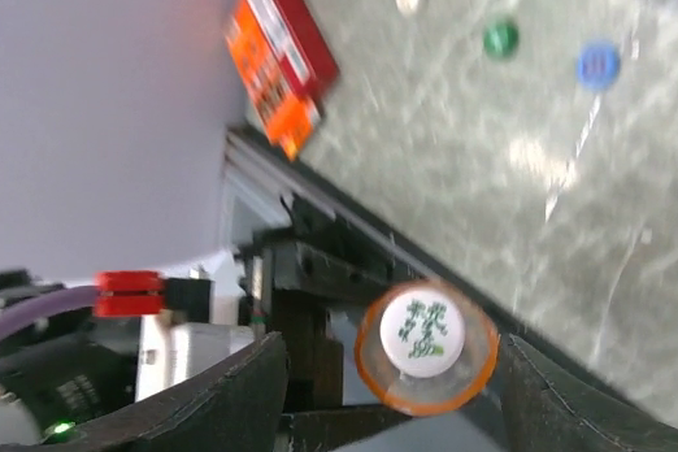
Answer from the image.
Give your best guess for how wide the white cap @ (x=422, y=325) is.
3.2 centimeters
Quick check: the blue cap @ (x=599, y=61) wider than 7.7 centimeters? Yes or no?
No
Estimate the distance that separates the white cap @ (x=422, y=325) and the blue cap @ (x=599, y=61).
31.5 centimeters
